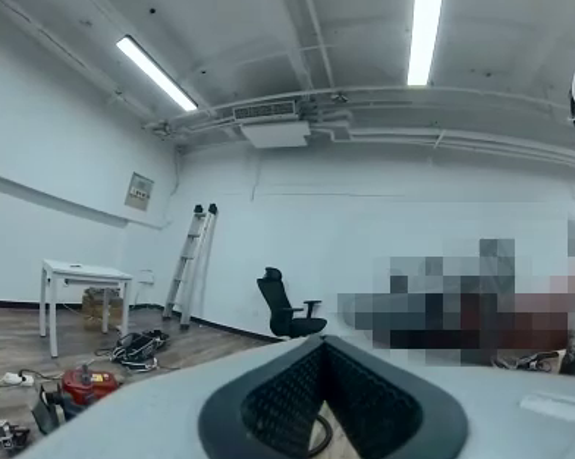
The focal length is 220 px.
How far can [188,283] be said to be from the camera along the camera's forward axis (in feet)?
10.170

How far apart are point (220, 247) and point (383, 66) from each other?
331.0 centimetres

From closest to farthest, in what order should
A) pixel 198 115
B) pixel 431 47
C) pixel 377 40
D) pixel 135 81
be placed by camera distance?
pixel 431 47 < pixel 377 40 < pixel 135 81 < pixel 198 115

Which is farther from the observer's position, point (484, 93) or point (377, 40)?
point (377, 40)

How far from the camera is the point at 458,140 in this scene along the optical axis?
6.852 feet

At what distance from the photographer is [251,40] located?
6.743 ft

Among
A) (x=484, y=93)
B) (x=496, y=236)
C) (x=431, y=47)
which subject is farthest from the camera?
(x=496, y=236)

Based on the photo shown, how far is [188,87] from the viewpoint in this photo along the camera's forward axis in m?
2.615

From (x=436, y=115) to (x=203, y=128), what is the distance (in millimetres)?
3377

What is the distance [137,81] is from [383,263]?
4.074 meters

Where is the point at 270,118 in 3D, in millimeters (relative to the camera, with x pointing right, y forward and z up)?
(-235, 2645, 1405)

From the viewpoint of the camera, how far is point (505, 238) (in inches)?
79.90

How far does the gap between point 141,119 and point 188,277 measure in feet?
8.618

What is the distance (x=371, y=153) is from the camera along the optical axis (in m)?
2.875

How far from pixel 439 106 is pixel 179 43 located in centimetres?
323.3

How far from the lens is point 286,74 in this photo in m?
2.482

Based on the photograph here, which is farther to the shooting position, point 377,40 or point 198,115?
point 198,115

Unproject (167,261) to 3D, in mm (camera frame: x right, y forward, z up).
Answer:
(-2061, 3626, -544)

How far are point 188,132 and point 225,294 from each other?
103.88 inches

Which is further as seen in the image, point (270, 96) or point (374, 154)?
point (374, 154)

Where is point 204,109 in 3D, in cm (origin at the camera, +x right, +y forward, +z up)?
(-112.1, 268.9, 157.8)

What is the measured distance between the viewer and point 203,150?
3958 mm

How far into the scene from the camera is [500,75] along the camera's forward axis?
1.730 metres
